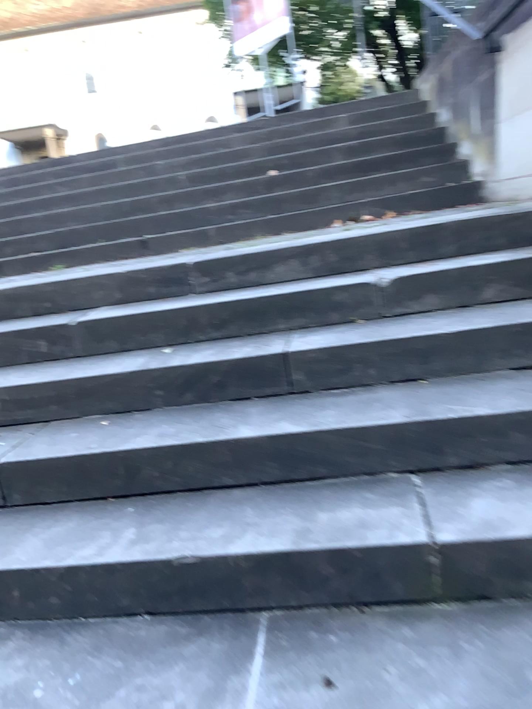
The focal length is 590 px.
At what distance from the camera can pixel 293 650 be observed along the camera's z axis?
1.22m

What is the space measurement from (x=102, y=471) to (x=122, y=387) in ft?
1.20

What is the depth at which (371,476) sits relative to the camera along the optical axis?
1.58 meters

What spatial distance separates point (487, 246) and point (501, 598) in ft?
4.52

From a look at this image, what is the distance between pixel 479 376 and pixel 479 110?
2.84 meters

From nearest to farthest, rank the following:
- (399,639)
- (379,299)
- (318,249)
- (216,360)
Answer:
1. (399,639)
2. (216,360)
3. (379,299)
4. (318,249)

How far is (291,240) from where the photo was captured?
2.61 metres

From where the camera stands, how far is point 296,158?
189 inches

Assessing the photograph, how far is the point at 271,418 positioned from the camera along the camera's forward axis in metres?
1.74

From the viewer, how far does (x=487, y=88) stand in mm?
3793

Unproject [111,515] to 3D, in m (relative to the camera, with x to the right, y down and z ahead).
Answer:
(-0.42, 0.46, 1.61)

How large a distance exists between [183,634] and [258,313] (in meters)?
1.18

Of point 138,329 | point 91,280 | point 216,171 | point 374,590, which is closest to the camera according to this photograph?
point 374,590

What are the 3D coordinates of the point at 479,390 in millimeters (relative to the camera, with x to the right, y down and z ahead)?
(612, 125, 1688)

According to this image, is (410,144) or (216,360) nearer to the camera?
(216,360)

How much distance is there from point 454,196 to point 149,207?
2.34m

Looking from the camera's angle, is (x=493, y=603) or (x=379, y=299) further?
(x=379, y=299)

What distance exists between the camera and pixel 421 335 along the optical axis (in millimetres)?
1813

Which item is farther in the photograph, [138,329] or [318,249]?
[318,249]

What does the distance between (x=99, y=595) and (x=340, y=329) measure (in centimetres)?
113

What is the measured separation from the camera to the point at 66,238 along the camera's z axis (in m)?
4.49

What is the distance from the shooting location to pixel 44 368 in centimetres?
219

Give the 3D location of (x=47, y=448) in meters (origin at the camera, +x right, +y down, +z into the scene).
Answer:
(-0.66, 0.31, 1.80)
